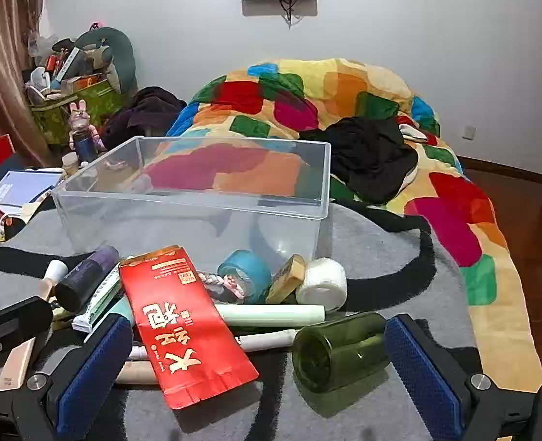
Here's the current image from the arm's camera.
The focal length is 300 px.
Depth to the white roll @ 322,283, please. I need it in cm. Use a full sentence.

In camera coordinates, the white roll @ 322,283 has a depth of 20 cm.

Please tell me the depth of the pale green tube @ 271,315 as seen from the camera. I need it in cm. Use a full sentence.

The pale green tube @ 271,315 appears at a camera distance of 20 cm.

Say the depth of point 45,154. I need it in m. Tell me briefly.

The camera sees point 45,154 at a depth of 1.54 m.

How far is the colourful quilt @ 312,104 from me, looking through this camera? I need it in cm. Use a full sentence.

The range from the camera to the colourful quilt @ 312,104 is 87 cm.

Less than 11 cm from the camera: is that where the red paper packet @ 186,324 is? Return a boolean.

False

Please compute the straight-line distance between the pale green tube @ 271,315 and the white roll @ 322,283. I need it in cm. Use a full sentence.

The vector from the pale green tube @ 271,315 to the white roll @ 322,283 has a length of 4 cm.

